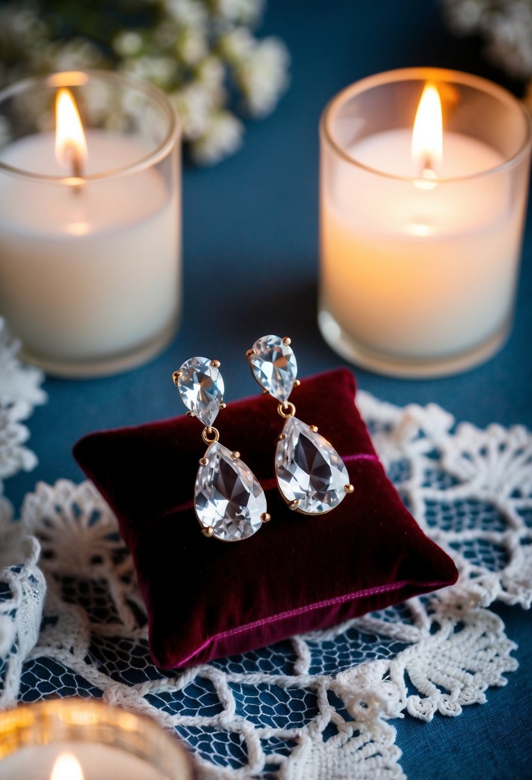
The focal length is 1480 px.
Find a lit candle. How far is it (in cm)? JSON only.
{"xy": [420, 222], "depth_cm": 38.9}
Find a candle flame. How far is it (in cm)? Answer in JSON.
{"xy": [428, 133], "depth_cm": 39.5}
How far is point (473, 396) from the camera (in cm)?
41.1
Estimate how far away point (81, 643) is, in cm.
33.7
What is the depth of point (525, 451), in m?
0.385
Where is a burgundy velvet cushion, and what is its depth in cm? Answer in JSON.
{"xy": [271, 559], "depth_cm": 32.7}
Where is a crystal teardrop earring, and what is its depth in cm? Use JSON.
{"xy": [219, 465], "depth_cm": 32.5}
